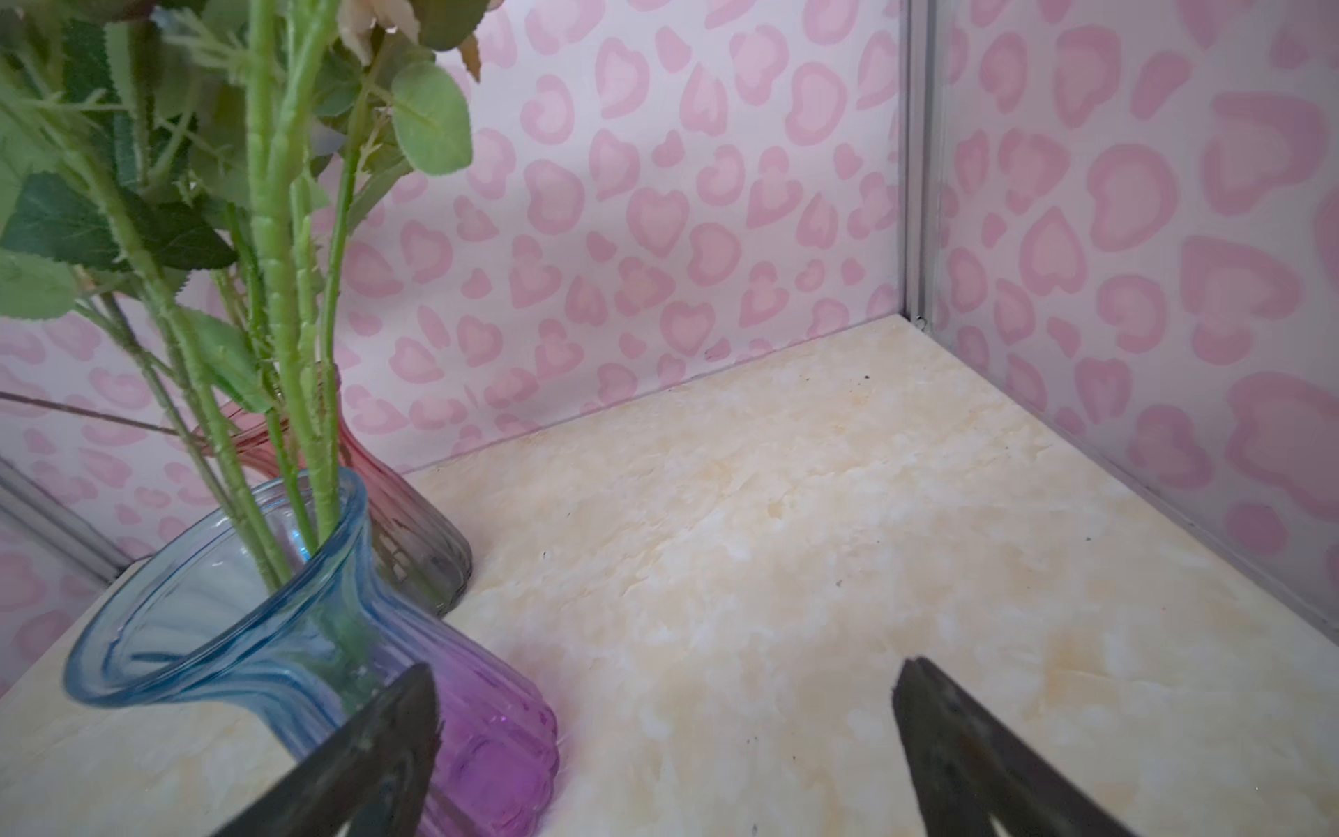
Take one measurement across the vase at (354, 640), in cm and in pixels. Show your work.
Real size ≈ 21.8 cm
Endpoints: (148, 559), (555, 719)
Size in pixels = √((555 − 148)² + (719 − 559)²) = 437 px
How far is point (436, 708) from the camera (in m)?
0.093
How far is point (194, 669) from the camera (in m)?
0.153
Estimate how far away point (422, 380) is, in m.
0.614
